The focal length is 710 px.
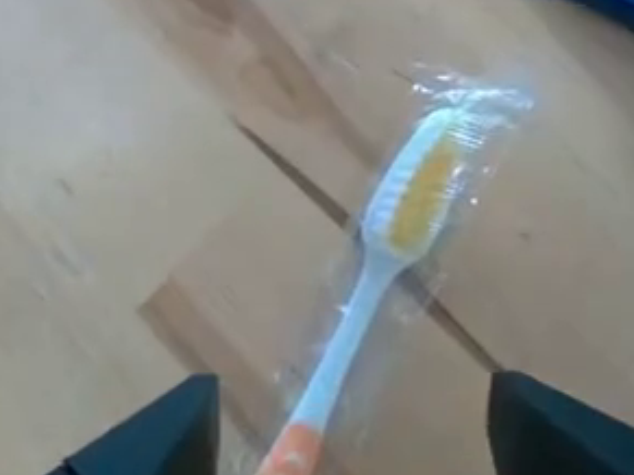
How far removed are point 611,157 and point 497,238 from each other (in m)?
0.025

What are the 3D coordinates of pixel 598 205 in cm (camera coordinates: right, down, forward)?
(5.2, -0.6, 13.2)

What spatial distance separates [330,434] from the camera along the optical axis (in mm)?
135

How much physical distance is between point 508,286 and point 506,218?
0.043ft

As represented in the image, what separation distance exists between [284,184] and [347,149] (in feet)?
0.049

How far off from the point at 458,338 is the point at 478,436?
1.8cm

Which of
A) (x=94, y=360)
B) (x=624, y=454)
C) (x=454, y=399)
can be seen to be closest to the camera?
(x=624, y=454)

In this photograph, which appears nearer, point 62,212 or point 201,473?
point 201,473

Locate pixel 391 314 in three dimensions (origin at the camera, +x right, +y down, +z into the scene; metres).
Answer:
(0.014, 0.015, 0.137)

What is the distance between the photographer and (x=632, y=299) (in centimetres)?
12.7

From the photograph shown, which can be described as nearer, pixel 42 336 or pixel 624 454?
pixel 624 454

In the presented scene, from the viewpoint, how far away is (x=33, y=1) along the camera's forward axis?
0.578 ft

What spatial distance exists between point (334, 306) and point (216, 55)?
6.3 cm

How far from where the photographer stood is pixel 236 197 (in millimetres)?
151

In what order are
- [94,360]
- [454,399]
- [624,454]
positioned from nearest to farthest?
[624,454]
[454,399]
[94,360]

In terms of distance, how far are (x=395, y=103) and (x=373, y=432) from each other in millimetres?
66

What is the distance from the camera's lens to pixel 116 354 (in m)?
0.150

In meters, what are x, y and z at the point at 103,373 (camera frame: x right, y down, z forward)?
(-0.046, 0.029, 0.149)

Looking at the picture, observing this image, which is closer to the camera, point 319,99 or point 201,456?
point 201,456

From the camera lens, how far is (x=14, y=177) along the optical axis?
166mm

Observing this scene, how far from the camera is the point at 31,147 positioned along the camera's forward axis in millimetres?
167

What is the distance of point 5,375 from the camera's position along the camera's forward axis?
15.5 cm

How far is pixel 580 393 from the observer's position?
4.94 inches
